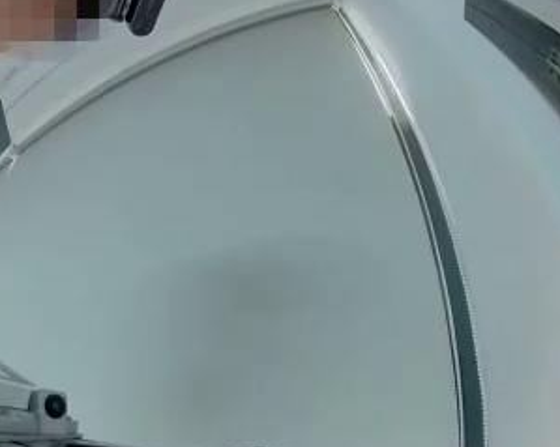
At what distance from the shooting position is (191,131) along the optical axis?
0.802 m

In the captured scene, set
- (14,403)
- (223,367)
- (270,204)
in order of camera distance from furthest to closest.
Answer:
(270,204)
(223,367)
(14,403)

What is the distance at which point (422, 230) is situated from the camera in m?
0.481

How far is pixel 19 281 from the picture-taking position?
2.426 ft

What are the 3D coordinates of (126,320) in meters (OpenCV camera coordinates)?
(-0.332, 0.194, 0.531)

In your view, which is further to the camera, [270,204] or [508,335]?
[270,204]

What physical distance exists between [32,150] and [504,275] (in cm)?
193.9

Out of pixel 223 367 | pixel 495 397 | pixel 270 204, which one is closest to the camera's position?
pixel 495 397

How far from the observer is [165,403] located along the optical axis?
16.33 inches

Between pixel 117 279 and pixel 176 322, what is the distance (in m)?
0.222

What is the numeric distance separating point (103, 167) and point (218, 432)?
884 mm

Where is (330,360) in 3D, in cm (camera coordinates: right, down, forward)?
(8.2, 20.6, 39.9)

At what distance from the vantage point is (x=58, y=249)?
73.6 centimetres

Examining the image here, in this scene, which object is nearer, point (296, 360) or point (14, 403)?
point (14, 403)

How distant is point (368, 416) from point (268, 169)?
51.6 centimetres

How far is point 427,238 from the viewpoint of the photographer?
0.473m

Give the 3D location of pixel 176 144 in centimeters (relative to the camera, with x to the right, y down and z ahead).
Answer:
(-28.0, -23.0, 79.0)

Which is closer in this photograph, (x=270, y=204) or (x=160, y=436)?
(x=160, y=436)

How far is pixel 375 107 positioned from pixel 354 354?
0.550 m

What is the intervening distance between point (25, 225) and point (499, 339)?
1448 mm

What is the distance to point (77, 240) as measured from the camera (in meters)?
0.725

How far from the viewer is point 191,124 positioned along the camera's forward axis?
82.4cm

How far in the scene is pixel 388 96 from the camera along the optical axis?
0.674 meters
